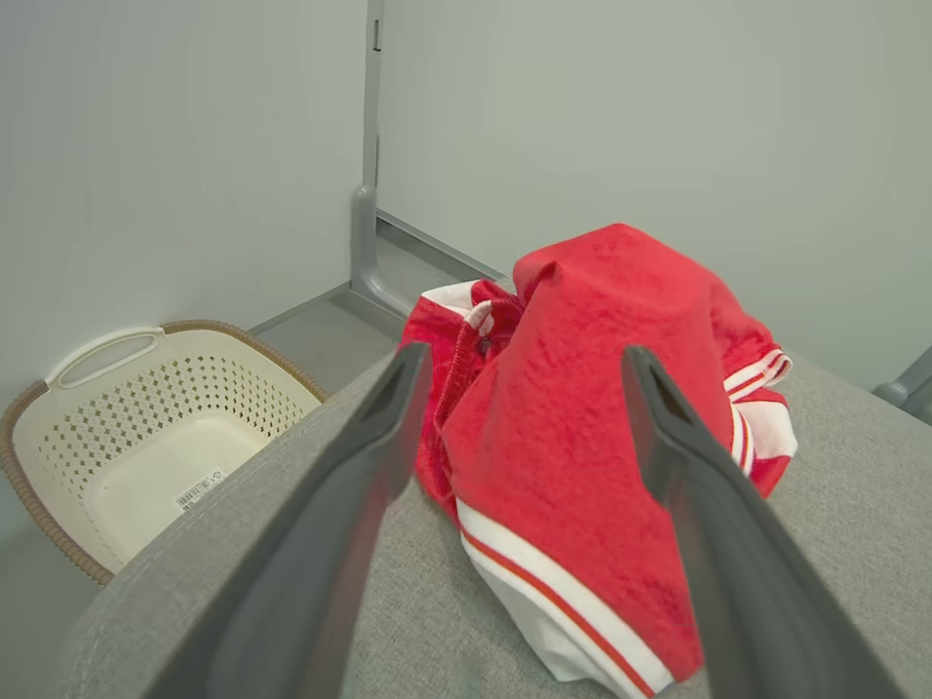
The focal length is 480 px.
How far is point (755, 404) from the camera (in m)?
0.284
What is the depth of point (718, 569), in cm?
6.3
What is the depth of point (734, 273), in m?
0.701
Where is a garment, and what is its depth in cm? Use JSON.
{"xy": [568, 439], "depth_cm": 19.1}
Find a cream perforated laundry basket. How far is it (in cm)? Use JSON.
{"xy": [150, 419], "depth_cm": 56.6}
